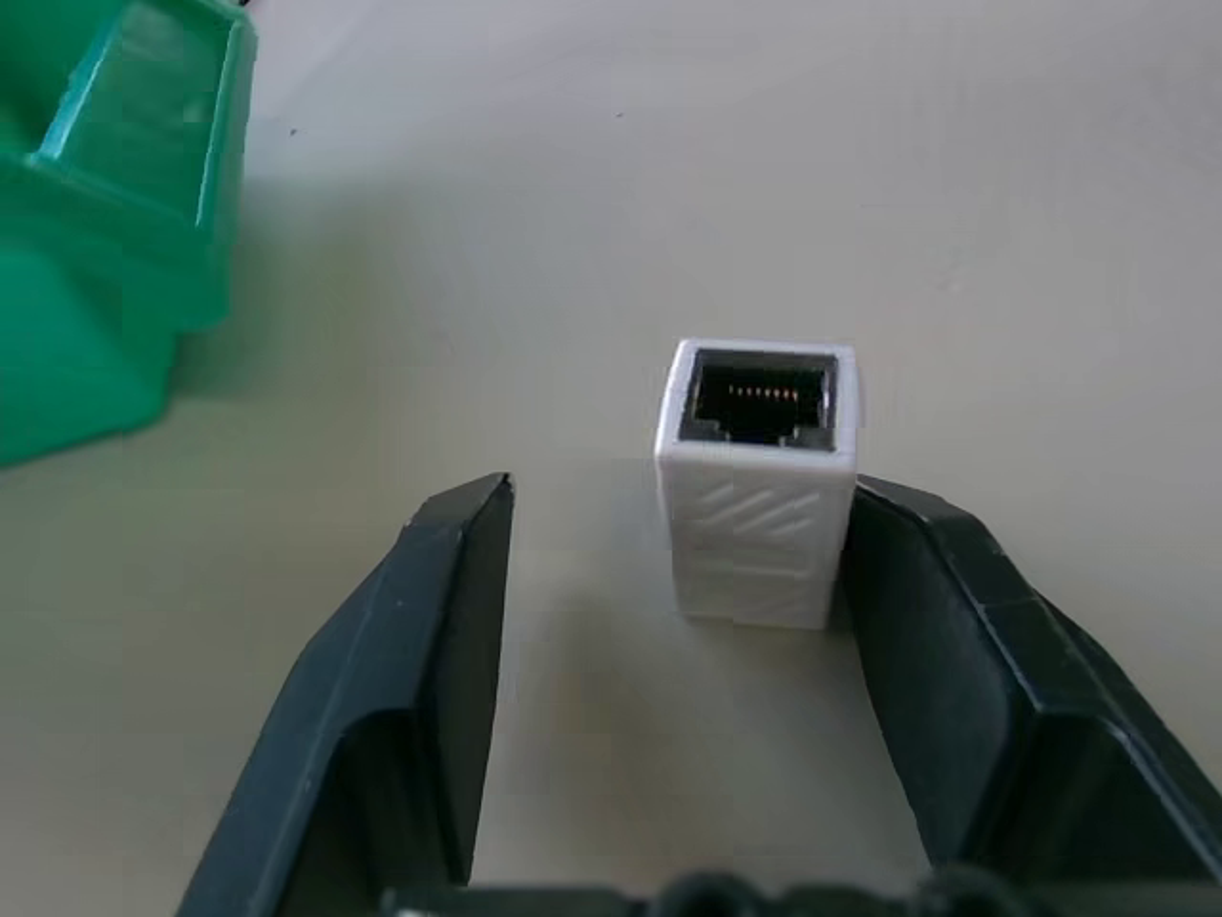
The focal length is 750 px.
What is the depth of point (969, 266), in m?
0.132
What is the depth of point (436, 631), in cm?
6.4
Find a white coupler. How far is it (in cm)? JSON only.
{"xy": [760, 482], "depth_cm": 8.0}
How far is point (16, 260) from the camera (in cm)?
10.2
